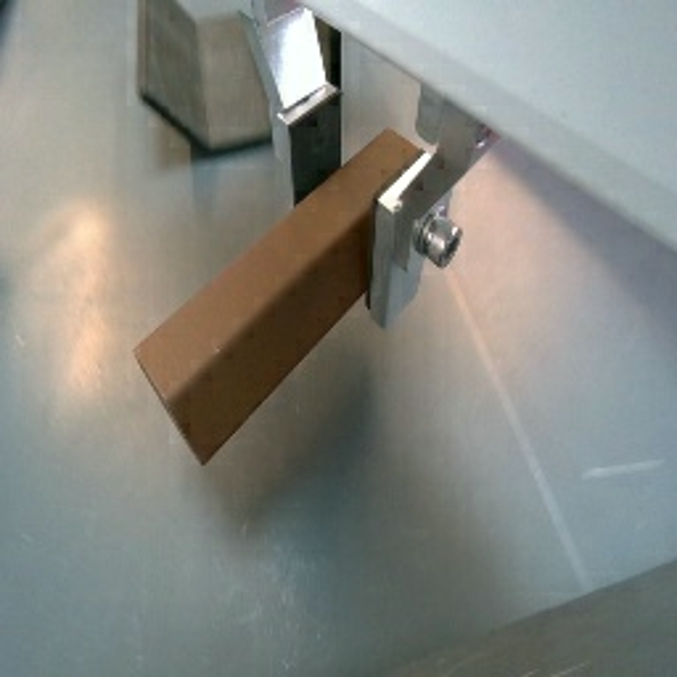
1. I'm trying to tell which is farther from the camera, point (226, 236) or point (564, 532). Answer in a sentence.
Between point (226, 236) and point (564, 532), the greater distance from the camera belongs to point (226, 236).
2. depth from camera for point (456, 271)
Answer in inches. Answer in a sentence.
Seen from the camera, point (456, 271) lies at a depth of 7.6 inches.
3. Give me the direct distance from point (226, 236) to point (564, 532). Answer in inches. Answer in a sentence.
The segment joining point (226, 236) and point (564, 532) has a length of 6.8 inches.
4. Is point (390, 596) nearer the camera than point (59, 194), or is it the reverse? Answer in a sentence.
In this photo, of point (390, 596) and point (59, 194), the one closer to the camera is point (390, 596).
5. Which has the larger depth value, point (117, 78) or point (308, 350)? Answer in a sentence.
Between point (117, 78) and point (308, 350), the greater distance from the camera belongs to point (117, 78).
